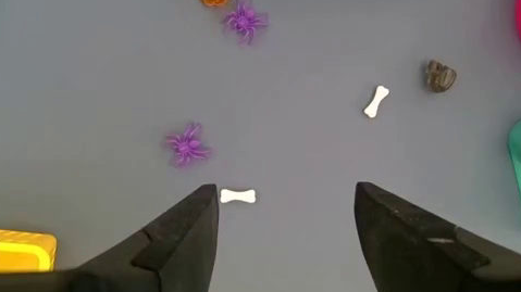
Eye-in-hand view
In the pointing direction, the distance still to close between the jaws and the purple spider at pixel (189, 146) is 5.1 in.
The distance separating the white bone at pixel (238, 195) from the fingertips is 5.6 in.
